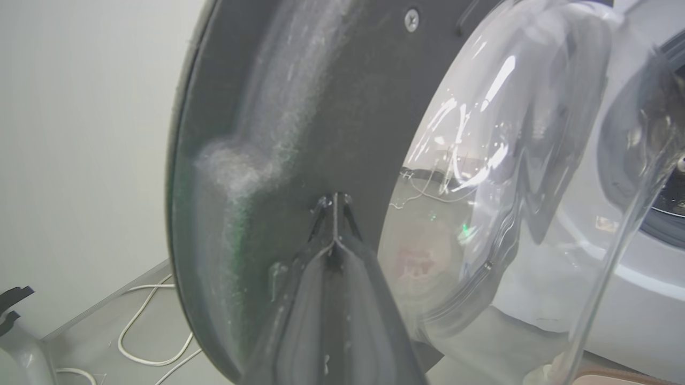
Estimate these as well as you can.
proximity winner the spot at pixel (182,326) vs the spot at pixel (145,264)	spot at pixel (182,326)
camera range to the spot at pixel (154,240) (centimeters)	75
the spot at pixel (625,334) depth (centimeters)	45
